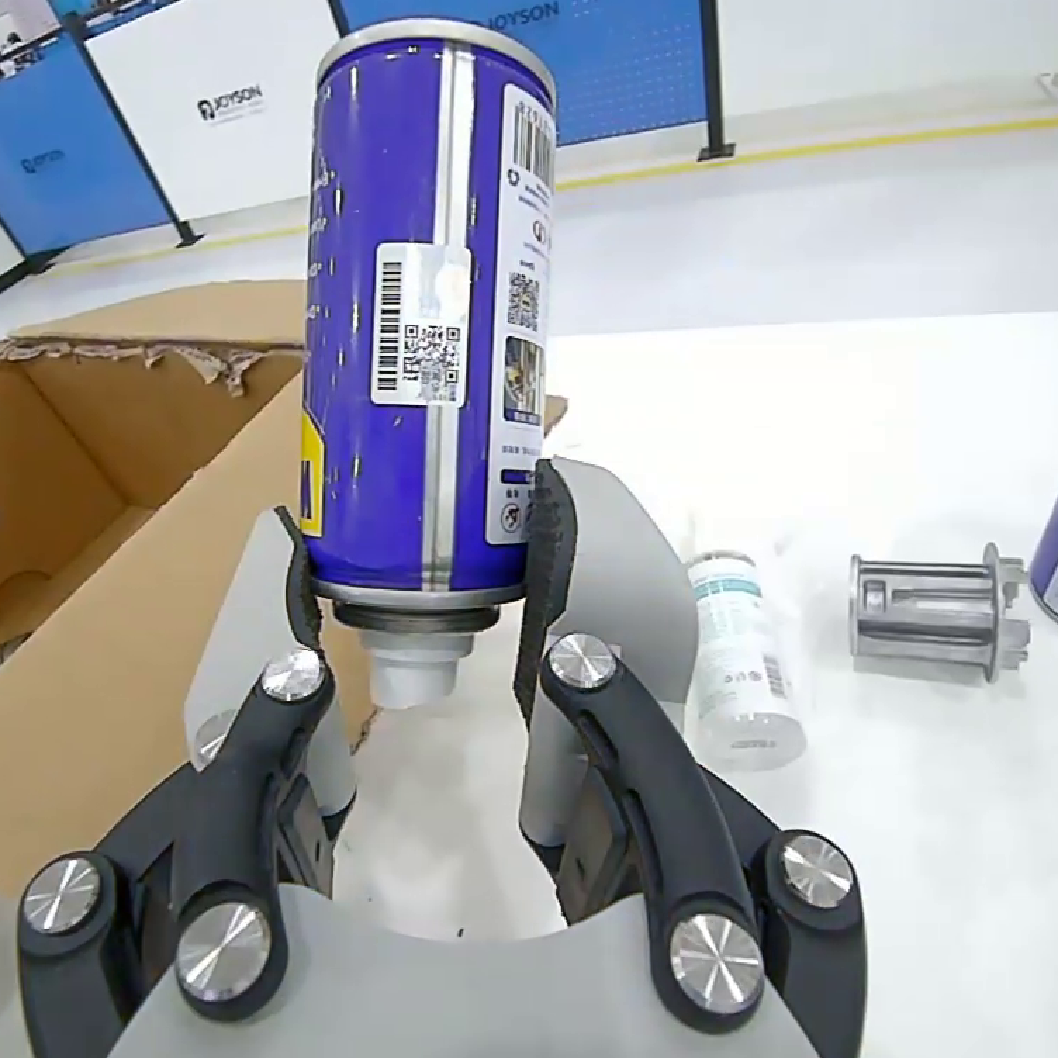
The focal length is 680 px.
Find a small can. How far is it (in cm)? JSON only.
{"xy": [429, 206], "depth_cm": 10.6}
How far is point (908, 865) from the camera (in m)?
0.242
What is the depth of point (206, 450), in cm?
45.0
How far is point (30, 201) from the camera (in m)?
3.995
